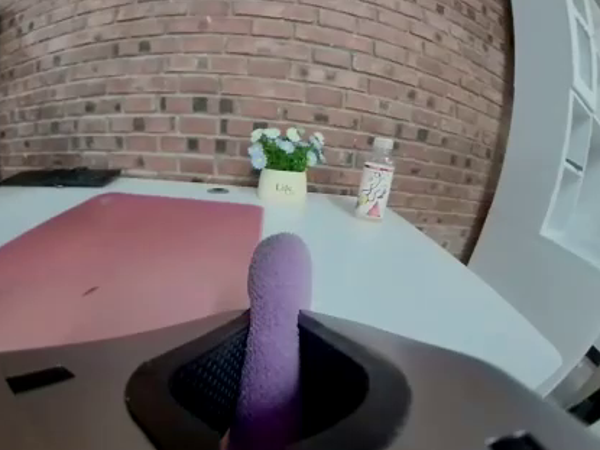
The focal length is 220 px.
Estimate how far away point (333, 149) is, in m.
0.647
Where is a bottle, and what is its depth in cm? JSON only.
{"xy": [375, 185], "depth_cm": 43.5}
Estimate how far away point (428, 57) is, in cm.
56.2
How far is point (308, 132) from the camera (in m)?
0.626
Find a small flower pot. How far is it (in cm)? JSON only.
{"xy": [284, 168], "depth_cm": 51.0}
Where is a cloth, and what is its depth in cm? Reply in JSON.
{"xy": [273, 323], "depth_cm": 8.7}
